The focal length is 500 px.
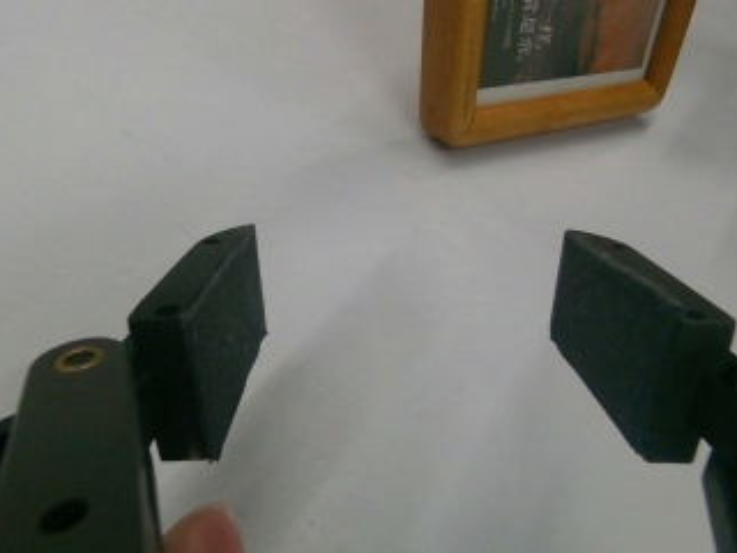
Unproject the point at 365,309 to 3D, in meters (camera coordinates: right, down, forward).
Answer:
(-0.001, 0.010, 0.147)

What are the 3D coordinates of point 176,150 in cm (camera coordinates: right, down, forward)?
(-6.4, -4.2, 16.6)

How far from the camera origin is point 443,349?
0.476ft

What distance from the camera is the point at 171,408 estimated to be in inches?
2.91

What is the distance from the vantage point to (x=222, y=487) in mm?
114

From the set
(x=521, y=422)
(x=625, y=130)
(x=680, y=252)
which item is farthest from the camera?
(x=625, y=130)

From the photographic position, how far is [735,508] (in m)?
0.062

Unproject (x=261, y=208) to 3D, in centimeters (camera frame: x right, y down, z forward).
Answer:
(-3.4, -2.2, 16.0)

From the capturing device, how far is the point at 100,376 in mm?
66

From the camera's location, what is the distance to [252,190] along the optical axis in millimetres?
163

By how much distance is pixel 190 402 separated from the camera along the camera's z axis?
7.4cm

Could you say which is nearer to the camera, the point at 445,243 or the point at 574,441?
the point at 574,441

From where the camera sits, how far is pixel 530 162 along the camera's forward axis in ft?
0.654

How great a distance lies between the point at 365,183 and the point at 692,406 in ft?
0.406

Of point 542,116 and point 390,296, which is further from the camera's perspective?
point 542,116

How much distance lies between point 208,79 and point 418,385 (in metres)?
0.137

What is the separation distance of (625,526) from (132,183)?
170 mm

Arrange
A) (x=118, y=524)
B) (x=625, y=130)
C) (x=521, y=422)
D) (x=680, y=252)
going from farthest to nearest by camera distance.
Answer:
(x=625, y=130)
(x=680, y=252)
(x=521, y=422)
(x=118, y=524)

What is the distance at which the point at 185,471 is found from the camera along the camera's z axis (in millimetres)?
114

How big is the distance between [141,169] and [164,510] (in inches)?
4.04

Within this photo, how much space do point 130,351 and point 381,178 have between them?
12.2cm

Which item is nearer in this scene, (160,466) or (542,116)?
(160,466)

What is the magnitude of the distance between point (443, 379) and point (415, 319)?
0.020 m
